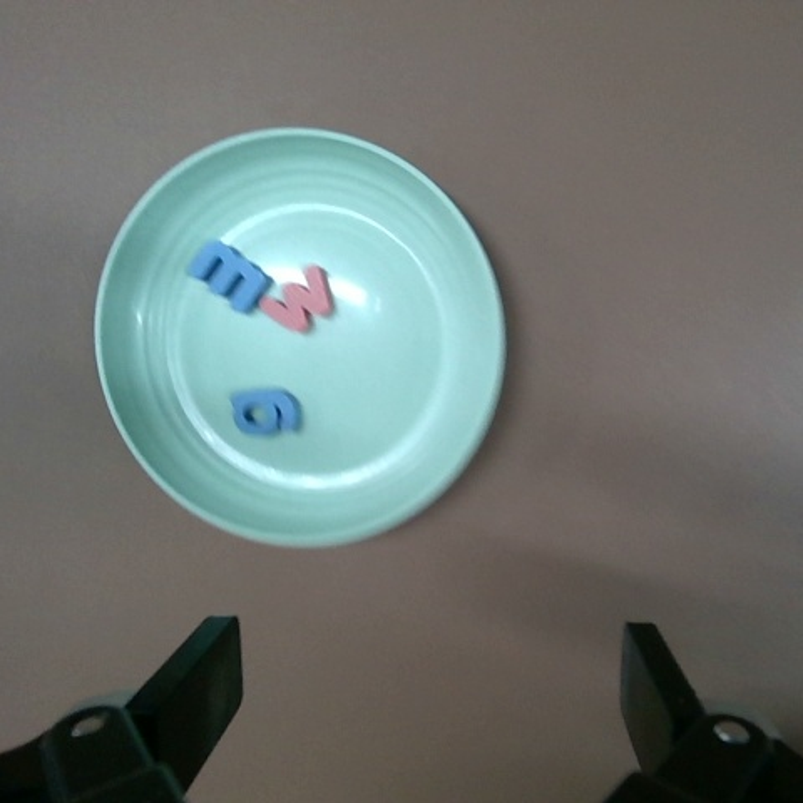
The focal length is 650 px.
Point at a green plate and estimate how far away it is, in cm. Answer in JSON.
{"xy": [454, 251], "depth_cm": 31.3}
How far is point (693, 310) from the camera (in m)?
0.33
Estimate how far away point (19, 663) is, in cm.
36.1
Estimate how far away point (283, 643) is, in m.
0.35
